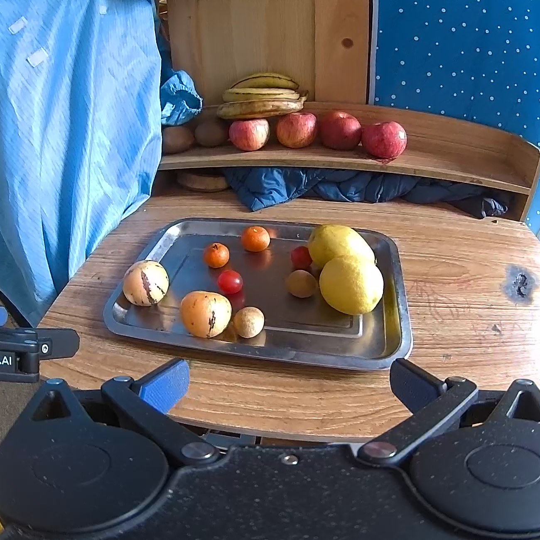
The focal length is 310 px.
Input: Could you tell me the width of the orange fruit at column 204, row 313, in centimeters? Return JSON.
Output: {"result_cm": 4.5}
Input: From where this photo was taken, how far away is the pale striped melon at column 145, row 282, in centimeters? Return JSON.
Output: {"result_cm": 28.1}
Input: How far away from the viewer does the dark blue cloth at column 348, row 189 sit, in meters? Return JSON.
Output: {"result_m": 0.453}
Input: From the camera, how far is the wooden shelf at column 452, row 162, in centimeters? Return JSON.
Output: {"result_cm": 43.6}
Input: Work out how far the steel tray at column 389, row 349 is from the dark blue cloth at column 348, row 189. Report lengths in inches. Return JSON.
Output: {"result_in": 11.1}
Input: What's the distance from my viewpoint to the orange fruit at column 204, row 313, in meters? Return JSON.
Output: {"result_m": 0.246}
